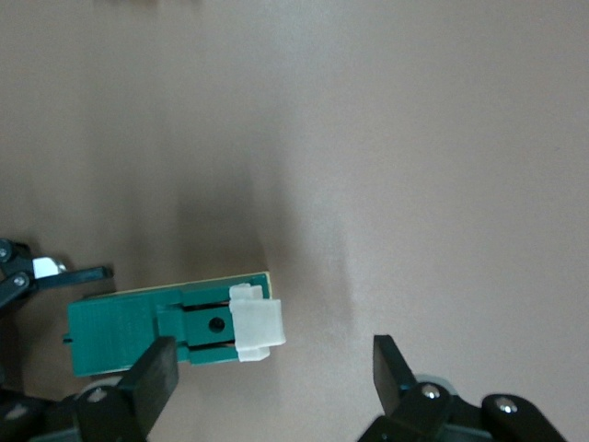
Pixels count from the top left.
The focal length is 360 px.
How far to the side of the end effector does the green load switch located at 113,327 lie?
Left by 0.096 metres
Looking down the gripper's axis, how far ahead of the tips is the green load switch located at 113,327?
Around 0.044 metres
